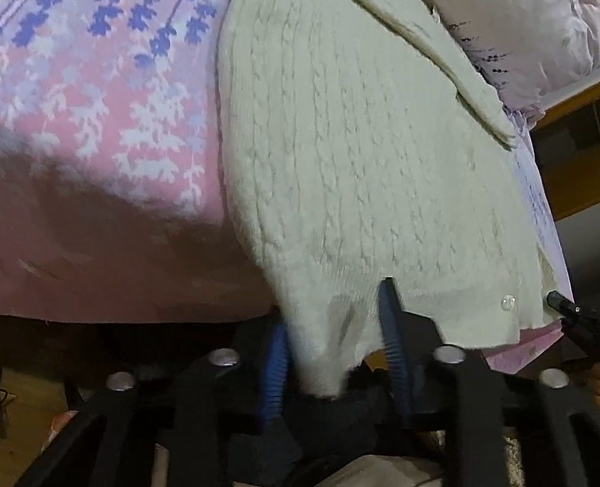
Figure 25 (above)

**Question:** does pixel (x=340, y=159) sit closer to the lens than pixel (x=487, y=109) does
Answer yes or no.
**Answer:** Yes.

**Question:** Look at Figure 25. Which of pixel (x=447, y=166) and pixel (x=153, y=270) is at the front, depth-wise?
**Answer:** It's pixel (x=153, y=270).

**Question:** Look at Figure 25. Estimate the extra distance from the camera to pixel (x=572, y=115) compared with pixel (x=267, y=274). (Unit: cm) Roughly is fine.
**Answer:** 112 centimetres.

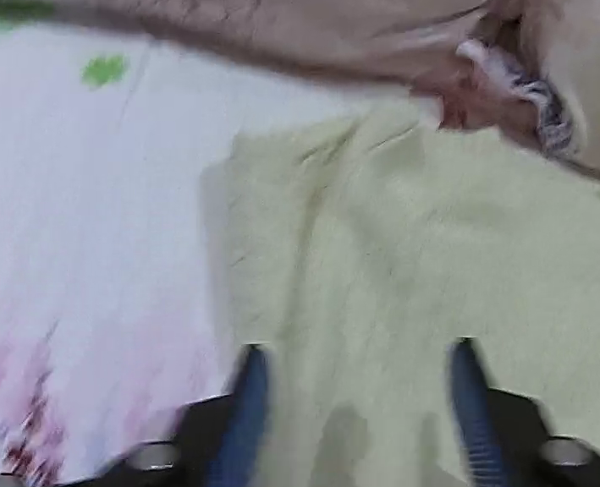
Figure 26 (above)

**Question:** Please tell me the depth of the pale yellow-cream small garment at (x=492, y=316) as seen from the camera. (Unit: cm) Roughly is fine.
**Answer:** It's 20 centimetres away.

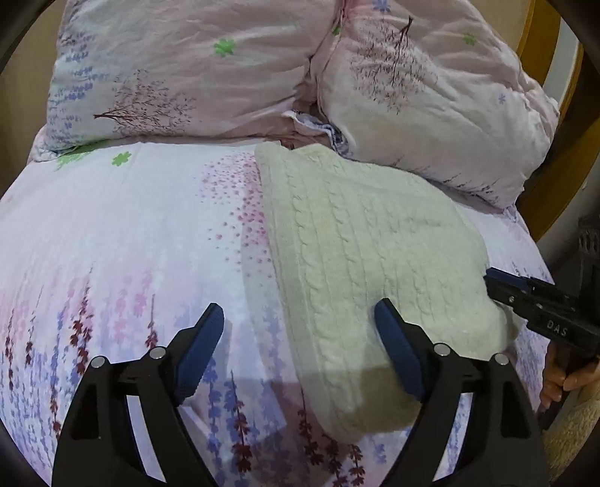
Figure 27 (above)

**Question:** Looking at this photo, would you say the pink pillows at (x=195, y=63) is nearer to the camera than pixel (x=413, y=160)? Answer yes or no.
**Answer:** Yes.

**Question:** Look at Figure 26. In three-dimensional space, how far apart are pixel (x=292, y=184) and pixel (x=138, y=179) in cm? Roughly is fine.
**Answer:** About 7 centimetres apart.

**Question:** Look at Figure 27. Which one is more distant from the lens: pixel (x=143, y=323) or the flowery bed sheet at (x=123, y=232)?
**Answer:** The farther one is the flowery bed sheet at (x=123, y=232).

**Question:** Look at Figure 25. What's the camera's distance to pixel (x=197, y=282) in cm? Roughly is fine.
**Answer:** I'd estimate 12 centimetres.

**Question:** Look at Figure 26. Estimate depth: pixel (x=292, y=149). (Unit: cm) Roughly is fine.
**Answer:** Around 23 centimetres.

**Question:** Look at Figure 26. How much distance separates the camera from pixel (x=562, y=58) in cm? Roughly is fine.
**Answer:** Its depth is about 28 centimetres.

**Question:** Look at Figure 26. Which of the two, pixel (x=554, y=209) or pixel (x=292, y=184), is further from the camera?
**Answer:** Pixel (x=554, y=209) is farther.

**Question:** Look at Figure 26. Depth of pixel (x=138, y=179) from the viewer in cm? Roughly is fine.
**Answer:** That's 21 centimetres.

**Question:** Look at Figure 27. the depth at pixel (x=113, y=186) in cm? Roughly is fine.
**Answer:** Around 17 centimetres.

